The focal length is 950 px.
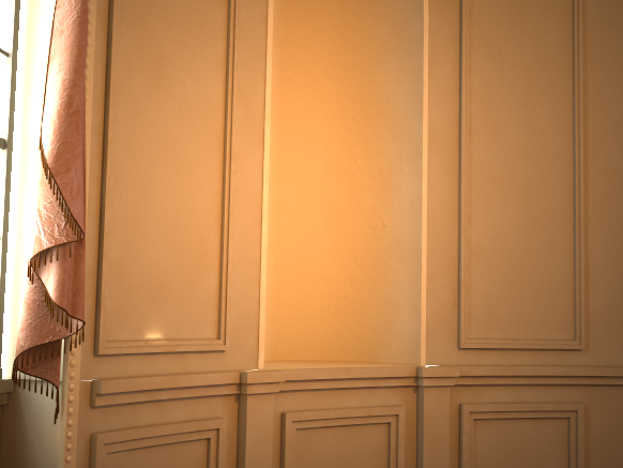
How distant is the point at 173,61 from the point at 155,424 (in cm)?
137

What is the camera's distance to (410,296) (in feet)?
15.0

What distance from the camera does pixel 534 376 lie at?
4.74 meters

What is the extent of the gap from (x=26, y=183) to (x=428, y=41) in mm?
2226

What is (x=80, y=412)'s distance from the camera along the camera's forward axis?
3.17 m

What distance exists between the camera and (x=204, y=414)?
371 centimetres

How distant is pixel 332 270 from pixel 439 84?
106 centimetres

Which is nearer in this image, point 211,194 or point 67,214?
point 67,214

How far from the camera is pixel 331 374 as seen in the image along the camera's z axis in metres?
4.15

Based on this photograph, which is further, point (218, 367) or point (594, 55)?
point (594, 55)

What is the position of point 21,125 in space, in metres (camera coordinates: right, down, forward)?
(-1.01, -0.38, 3.27)

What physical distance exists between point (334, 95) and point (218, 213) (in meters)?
1.28

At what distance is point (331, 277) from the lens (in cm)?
473

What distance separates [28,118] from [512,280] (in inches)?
101

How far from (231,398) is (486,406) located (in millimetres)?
1423

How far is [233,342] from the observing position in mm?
3838

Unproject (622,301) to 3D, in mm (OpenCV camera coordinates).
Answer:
(1588, 344, 4919)

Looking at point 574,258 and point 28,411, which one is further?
point 574,258

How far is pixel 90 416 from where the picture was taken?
321 centimetres

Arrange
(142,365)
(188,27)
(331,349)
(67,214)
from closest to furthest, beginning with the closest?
(67,214) → (142,365) → (188,27) → (331,349)

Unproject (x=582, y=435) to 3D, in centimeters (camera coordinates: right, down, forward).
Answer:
(135, 100, 479)

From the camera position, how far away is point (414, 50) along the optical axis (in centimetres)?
466

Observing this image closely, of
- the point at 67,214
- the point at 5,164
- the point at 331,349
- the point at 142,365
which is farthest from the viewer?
the point at 331,349
